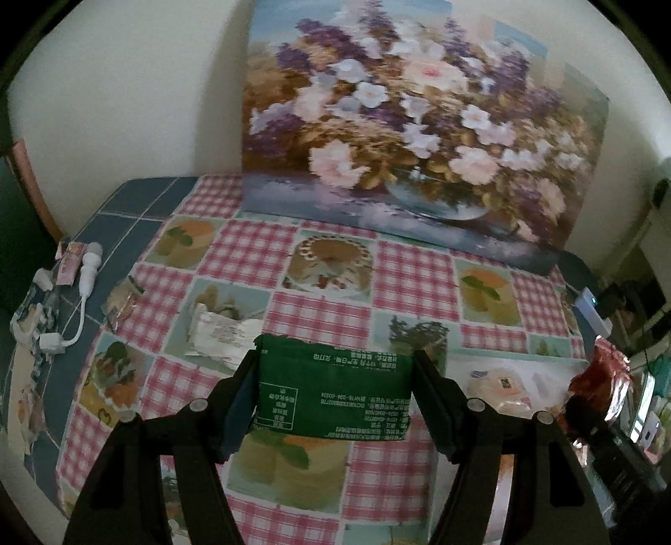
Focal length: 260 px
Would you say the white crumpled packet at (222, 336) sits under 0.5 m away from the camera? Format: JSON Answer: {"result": true}
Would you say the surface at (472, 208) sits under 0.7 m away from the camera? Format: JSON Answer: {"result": true}
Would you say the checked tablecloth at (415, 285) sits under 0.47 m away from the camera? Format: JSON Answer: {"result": true}
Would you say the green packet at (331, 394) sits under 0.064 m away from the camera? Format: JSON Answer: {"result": false}
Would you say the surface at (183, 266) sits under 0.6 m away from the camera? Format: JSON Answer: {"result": true}
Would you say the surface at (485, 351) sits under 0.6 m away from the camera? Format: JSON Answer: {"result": true}
